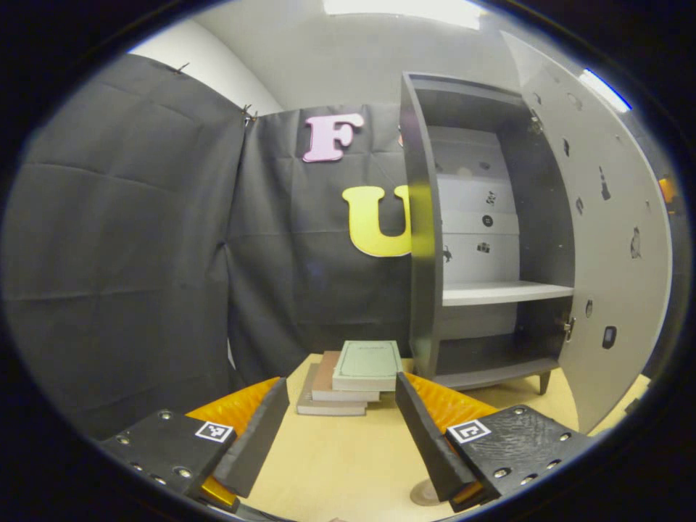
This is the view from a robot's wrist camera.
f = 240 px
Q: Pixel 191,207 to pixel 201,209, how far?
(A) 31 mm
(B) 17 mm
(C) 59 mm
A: (C)
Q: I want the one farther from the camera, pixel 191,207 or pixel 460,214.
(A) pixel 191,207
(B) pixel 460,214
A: (A)
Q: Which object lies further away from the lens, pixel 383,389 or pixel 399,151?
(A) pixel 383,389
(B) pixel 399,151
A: (B)
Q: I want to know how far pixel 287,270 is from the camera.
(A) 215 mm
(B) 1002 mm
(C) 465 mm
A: (B)
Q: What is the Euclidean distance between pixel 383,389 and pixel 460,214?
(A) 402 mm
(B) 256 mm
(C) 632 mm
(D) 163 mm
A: (C)
